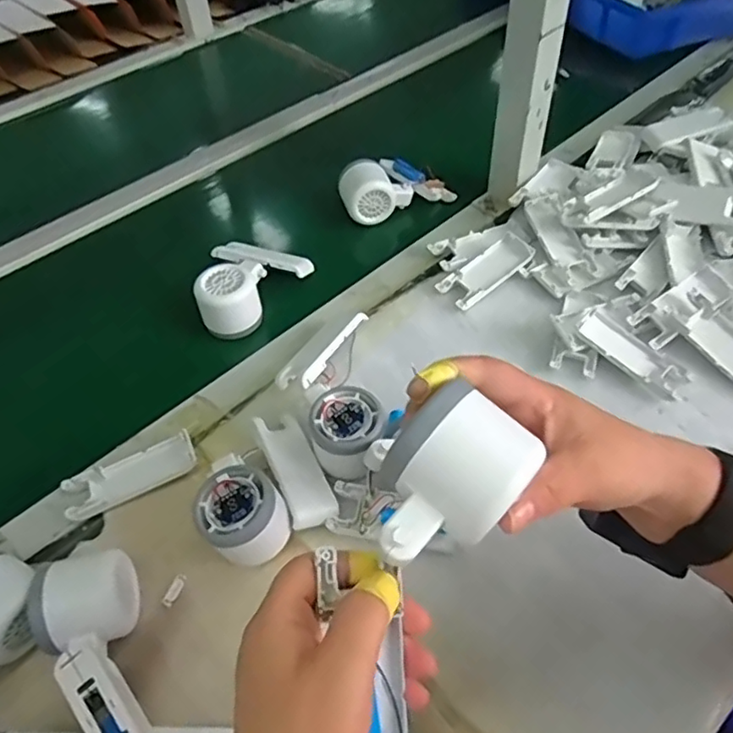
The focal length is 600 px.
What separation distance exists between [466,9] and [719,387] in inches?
41.94

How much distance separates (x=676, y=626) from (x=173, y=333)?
54.7 centimetres

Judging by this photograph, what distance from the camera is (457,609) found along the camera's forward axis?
41.0 cm

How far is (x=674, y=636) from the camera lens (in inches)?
15.73

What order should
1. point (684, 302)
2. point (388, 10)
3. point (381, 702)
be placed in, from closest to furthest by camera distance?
point (381, 702)
point (684, 302)
point (388, 10)

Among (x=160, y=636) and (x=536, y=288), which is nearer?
(x=160, y=636)

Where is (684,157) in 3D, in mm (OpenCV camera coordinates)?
(362, -238, 681)

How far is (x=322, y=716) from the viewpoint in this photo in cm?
21.5

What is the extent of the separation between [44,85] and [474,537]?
98.0 cm

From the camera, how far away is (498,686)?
15.21 inches

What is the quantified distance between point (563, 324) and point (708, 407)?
0.450ft

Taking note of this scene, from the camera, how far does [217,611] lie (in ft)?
1.386

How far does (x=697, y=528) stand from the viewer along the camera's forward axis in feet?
1.061

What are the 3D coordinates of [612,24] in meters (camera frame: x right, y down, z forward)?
(0.359, -0.501, 0.874)

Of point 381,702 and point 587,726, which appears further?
point 587,726

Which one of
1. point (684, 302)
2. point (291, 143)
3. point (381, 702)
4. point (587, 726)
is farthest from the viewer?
point (291, 143)

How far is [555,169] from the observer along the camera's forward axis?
0.675m

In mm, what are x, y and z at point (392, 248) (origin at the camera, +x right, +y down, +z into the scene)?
(31, -143, 724)

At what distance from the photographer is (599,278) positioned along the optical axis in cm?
59.8

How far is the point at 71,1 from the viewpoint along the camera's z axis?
96.3 centimetres

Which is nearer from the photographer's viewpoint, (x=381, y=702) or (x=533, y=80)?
(x=381, y=702)

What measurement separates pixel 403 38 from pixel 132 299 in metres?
1.026

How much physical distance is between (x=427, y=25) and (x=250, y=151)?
725 millimetres
